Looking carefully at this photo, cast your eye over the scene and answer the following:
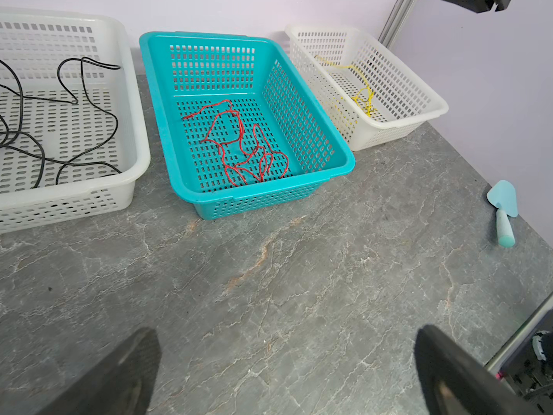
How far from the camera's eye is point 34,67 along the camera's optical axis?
43.8cm

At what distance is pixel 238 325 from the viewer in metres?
0.337

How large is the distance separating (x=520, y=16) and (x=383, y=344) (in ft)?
2.336

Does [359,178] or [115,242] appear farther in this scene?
[359,178]

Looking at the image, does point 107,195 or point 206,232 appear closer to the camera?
point 107,195

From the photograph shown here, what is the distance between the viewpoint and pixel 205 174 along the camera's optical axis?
17.35 inches

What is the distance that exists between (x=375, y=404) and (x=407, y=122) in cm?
42.5

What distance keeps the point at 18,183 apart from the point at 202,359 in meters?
0.332

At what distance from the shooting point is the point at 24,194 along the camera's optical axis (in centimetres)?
25.4

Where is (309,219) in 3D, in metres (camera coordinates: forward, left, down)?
(0.445, -0.056, 0.019)

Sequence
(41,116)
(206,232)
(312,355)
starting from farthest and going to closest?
(41,116) > (206,232) > (312,355)

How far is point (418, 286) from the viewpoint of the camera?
425 mm

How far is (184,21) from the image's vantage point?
537mm

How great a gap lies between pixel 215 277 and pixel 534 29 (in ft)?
2.611

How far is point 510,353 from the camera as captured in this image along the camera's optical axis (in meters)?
0.401

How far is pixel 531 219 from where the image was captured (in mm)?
628

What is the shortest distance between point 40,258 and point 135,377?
34.1 centimetres

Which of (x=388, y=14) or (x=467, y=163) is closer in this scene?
(x=467, y=163)

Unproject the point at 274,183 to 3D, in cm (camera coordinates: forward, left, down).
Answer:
(33.2, 0.1, -3.0)

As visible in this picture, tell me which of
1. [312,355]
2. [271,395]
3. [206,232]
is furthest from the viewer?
[206,232]

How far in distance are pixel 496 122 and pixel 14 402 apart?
95.6 cm

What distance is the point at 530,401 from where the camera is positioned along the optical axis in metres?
0.359

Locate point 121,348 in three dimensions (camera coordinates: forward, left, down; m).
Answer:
(0.082, 0.047, 0.039)
